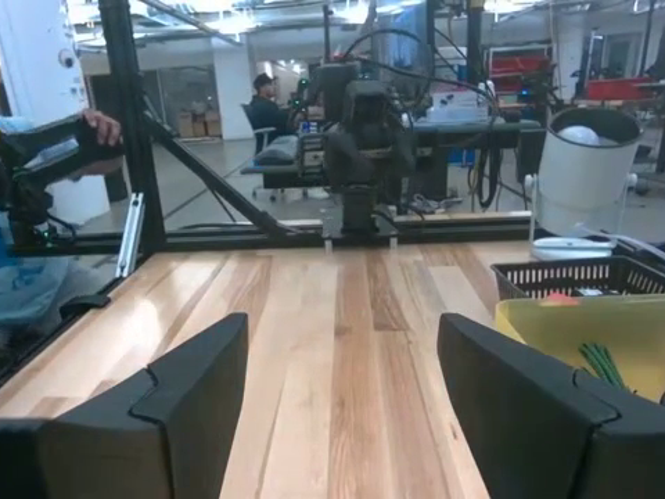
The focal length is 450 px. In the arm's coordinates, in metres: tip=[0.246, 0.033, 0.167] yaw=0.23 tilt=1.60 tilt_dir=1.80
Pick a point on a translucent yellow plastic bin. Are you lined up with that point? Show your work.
Translucent yellow plastic bin: at (647, 326)
Spot straight below the gripper: below the image
Gap right in the image ~ 0.289 m
Gap up in the image ~ 0.252 m
Image right, in the arm's axes = (cos(yaw), sin(yaw)) = (cos(0.23), sin(0.23)) = (0.974, 0.228)
Image up, in the arm's axes = (-sin(yaw), cos(yaw)) = (-0.228, 0.974)
Move = gap right * image right + gap up * image up = 0.289 * (0.974, 0.228) + 0.252 * (-0.228, 0.974) = (0.224, 0.311) m
New position = tip + move = (0.246, 0.033) + (0.224, 0.311) = (0.470, 0.344) m
Distance to move = sqrt(0.224**2 + 0.311**2) = 0.383 m
Lined up (within 0.02 m)? 0.383 >= 0.02, so no
